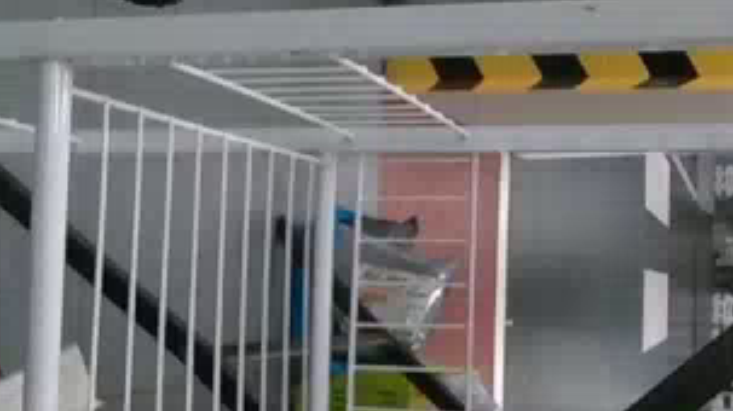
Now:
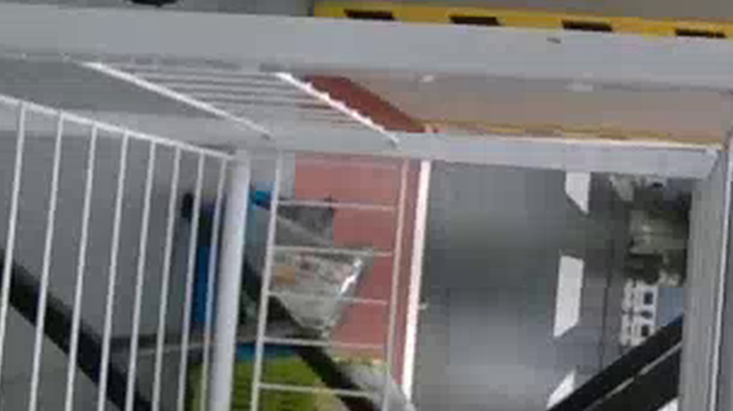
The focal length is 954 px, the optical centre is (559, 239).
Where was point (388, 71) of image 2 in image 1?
[447, 47]
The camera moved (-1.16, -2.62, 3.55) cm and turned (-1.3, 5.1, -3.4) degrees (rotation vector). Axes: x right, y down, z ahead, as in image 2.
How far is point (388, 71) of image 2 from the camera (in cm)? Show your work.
Match in image 1: (447, 47)
Lens distortion: small
Corrected for the turn = (447, 47) rotated by (1.3, -5.1, 3.4) degrees = (372, 13)
Parallax in y = 13 − 71 = -58 px
Pixels from centre = 13 − 239 = -226 px
Depth = (focal length × move down − pixels from centre × move ahead) / parallax = (954 × (-2.62) − (-226) × 3.55) / (-58) = (-2499.48 − (-802.3)) / (-58) = -1697.18 / (-58) = 29.3 cm
